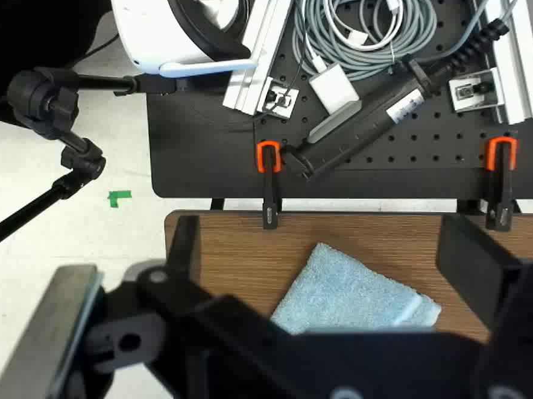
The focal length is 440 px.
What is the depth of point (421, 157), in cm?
53.8
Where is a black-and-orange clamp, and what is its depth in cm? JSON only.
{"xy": [268, 148], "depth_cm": 55.2}
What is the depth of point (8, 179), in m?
1.588
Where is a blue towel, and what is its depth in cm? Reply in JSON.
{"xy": [342, 297], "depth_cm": 57.5}
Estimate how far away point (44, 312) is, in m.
0.097
